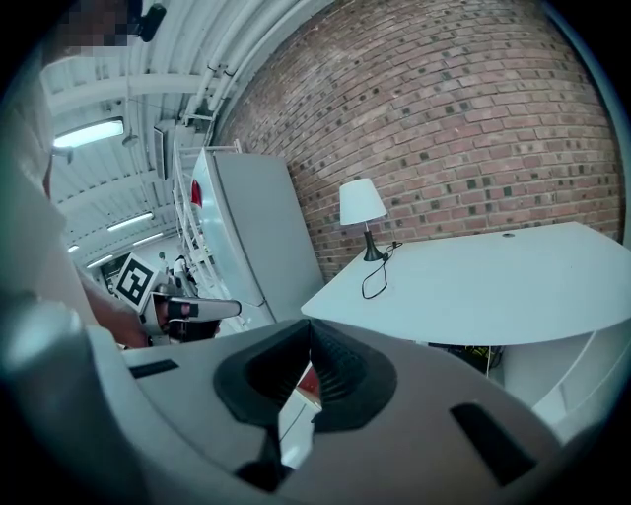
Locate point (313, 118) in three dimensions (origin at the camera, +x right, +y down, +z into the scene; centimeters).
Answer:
(-0.4, -85.8, 79.4)

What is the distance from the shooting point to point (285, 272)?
2.909 ft

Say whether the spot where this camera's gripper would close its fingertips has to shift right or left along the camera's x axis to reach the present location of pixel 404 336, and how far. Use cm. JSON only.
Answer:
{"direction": "right", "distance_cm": 19.2}

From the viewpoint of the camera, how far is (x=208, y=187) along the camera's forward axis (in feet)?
2.043

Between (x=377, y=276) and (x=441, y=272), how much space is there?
21.9 centimetres

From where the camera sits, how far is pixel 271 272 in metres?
0.813

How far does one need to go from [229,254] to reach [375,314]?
71.8 centimetres

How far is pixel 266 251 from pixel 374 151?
796 mm

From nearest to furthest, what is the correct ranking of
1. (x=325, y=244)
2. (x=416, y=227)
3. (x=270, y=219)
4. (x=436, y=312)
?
(x=436, y=312) < (x=416, y=227) < (x=270, y=219) < (x=325, y=244)

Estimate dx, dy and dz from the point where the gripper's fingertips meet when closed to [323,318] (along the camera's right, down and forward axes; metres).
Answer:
(0.036, 0.142, 0.294)

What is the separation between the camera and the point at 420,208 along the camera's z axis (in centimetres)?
64.4

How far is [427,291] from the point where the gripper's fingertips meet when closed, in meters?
0.400

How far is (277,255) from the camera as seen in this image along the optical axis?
33.72 inches

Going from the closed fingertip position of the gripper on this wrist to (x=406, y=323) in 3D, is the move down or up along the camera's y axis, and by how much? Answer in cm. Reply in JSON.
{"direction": "down", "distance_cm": 11.0}

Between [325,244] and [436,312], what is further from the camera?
[325,244]

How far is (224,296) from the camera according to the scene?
1083 millimetres

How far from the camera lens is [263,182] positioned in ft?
2.722

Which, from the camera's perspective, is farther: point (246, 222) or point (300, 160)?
point (300, 160)

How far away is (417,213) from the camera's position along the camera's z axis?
66.0 centimetres

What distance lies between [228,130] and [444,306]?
2.394 meters

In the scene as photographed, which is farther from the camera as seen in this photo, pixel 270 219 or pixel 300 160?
pixel 300 160

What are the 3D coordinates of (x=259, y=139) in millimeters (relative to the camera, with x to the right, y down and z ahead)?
(-493, -1007, 1141)

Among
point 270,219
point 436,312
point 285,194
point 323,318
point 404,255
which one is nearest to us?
point 436,312

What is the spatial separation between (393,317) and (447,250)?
17.26 inches

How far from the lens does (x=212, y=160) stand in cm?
59.5

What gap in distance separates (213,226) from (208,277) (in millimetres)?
1402

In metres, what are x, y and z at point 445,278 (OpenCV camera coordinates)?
(0.389, 0.086, 0.353)
